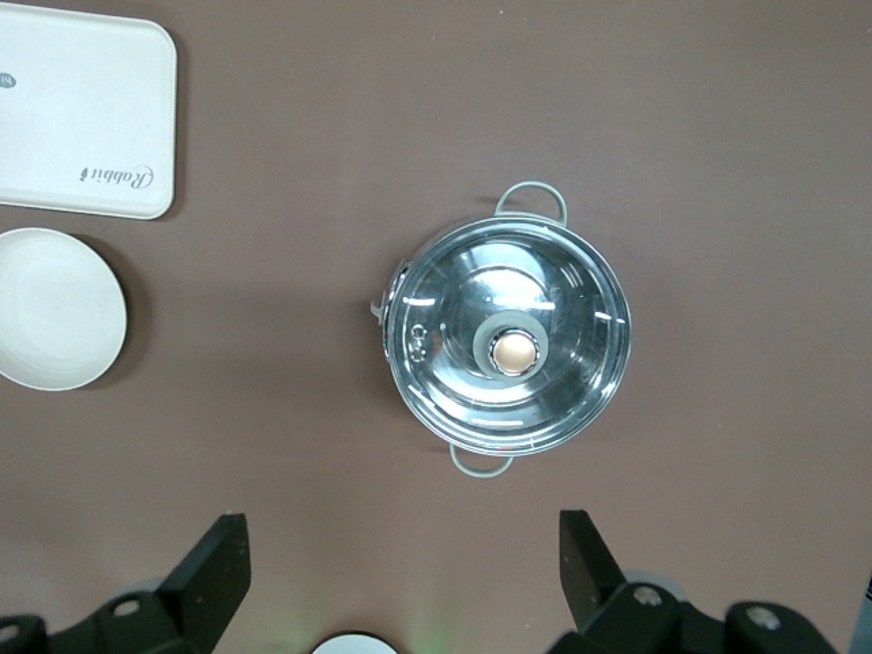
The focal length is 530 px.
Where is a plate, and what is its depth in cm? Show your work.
Location: (61, 299)
Opposite edges: (63, 233), (63, 388)
Size in the image = 388 - 233 = 155 px
True size: about 19.2 cm
Distance = focal length * true size / size in the image = 530 * 19.2 / 155 = 65.7 cm
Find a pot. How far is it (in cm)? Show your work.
Location: (504, 319)
Opposite edges: (405, 400), (610, 268)
Size in the image = sqrt((610 - 405)^2 + (400 - 268)^2) = 244 px
True size: about 23.8 cm
Distance = focal length * true size / size in the image = 530 * 23.8 / 244 = 51.7 cm
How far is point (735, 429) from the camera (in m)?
0.67
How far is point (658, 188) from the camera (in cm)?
62.1
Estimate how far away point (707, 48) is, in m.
0.59
